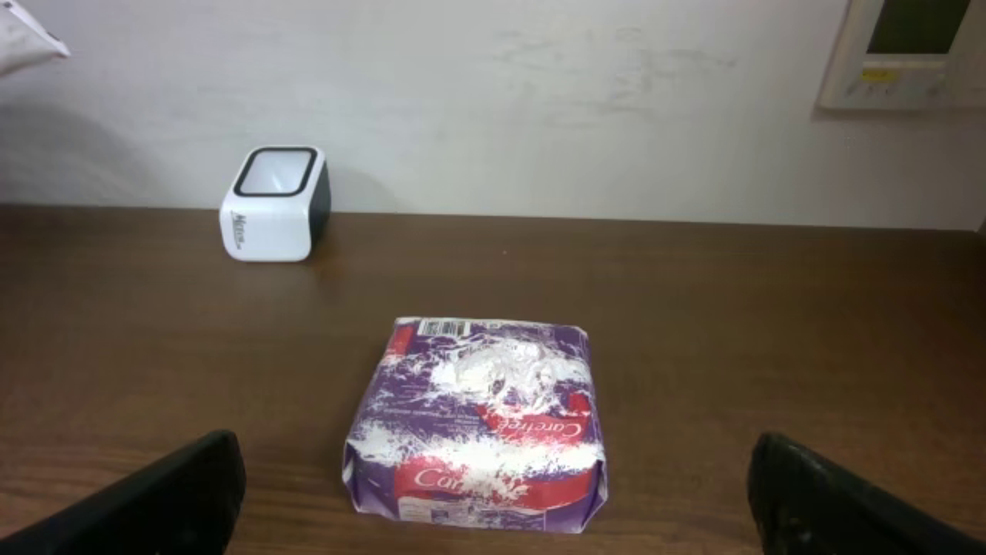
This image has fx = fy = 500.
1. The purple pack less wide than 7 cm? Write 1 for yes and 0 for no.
0
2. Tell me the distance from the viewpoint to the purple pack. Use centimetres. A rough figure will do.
About 24 cm.
